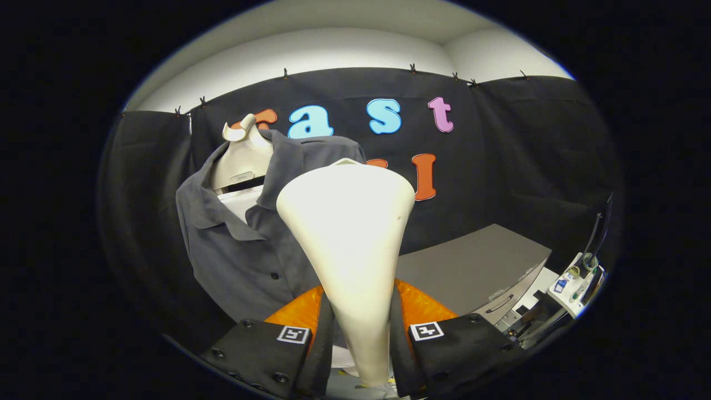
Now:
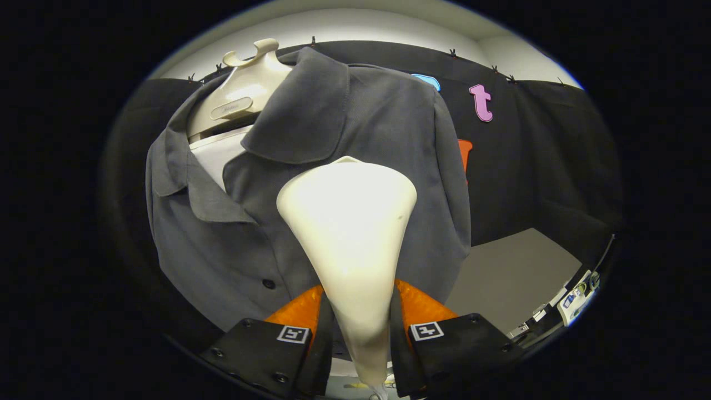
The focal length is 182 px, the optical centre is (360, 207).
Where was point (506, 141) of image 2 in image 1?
[469, 147]
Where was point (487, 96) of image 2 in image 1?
[447, 107]
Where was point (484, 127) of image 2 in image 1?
[446, 137]
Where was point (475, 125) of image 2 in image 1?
[437, 137]
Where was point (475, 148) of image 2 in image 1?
[438, 158]
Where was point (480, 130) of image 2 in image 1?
[442, 141]
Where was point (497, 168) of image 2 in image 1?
[463, 173]
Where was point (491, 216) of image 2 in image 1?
[464, 217]
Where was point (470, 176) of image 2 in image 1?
[436, 184]
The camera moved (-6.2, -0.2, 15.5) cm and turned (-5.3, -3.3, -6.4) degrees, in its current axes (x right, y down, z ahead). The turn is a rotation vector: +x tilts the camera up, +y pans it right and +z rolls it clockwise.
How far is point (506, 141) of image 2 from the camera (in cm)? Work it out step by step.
In image 1: (469, 147)
Lens distortion: too large to triangulate
Estimated depth ≈ 85.2 cm
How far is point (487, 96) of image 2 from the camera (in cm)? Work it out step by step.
In image 1: (447, 107)
Lens distortion: too large to triangulate
Estimated depth ≈ 73.5 cm
